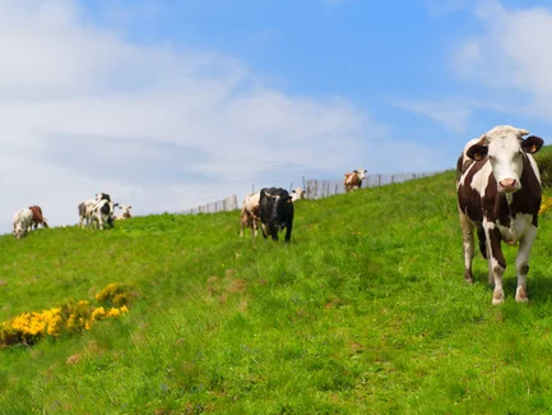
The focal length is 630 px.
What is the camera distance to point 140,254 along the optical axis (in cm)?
3164

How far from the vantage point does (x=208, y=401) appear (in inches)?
345

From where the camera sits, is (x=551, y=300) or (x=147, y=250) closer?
(x=551, y=300)

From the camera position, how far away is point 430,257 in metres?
14.2

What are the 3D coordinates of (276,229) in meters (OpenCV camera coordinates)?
(0.00, 0.74, 21.41)

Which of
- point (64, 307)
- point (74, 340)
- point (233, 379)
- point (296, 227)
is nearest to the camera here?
point (233, 379)

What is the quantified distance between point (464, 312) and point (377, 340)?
5.13 ft

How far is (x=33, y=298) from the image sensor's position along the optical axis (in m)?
27.2

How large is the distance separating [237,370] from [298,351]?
1007 millimetres

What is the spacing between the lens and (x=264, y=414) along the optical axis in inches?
321

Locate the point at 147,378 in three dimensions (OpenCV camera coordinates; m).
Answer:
(-1.95, 2.58, 9.53)

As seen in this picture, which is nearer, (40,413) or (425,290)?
(40,413)

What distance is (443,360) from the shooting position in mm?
9096

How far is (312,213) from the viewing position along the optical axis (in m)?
30.9

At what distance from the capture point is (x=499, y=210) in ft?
33.3

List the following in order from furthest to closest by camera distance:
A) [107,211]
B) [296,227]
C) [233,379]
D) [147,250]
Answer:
[107,211], [147,250], [296,227], [233,379]

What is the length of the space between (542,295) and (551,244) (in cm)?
341

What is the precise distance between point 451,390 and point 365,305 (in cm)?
385

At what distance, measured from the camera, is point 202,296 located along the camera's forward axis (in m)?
14.3

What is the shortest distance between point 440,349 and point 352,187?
3797 cm

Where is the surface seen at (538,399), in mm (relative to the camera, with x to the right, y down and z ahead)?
(3067, 2233, 7316)

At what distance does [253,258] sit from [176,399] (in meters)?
8.78
